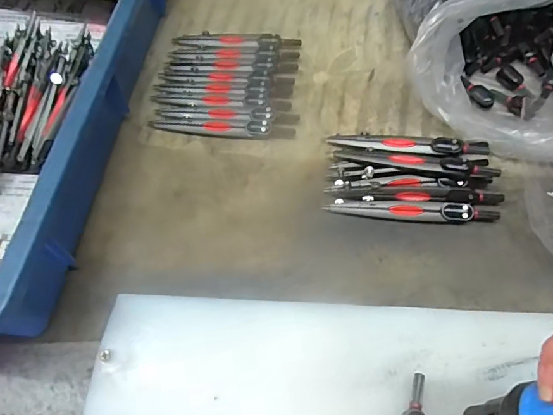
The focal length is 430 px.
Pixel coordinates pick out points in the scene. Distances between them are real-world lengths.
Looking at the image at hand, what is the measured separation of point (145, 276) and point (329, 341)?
0.469 feet

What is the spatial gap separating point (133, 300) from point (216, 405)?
9.4cm

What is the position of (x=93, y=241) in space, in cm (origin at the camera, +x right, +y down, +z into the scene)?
(-14.3, 2.6, 33.4)

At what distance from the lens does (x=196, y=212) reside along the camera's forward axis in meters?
0.348

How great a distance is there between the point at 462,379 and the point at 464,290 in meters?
0.067

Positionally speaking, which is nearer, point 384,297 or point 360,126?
point 384,297

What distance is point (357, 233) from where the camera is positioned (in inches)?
12.94

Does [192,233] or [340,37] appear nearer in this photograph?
[192,233]

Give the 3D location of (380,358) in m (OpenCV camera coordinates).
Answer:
(0.068, 0.098, 0.278)

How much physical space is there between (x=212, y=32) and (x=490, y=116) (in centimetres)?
29.0

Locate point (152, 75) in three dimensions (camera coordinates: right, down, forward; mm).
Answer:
(-123, -131, 424)

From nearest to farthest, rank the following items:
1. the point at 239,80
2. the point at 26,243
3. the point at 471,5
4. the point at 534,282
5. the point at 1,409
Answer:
the point at 26,243, the point at 1,409, the point at 534,282, the point at 471,5, the point at 239,80

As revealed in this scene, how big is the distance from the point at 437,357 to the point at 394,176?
14.0cm

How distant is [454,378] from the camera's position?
265 millimetres

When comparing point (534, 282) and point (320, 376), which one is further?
point (534, 282)

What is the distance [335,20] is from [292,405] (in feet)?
1.251

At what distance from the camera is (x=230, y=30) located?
0.457 metres

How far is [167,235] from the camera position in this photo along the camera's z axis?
33.7 cm

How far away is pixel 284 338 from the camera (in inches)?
11.30

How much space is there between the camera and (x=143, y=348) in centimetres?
28.4

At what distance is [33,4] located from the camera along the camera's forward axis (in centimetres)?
47.7

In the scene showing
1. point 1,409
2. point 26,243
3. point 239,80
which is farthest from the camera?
point 239,80

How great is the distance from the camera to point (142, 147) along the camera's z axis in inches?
14.94
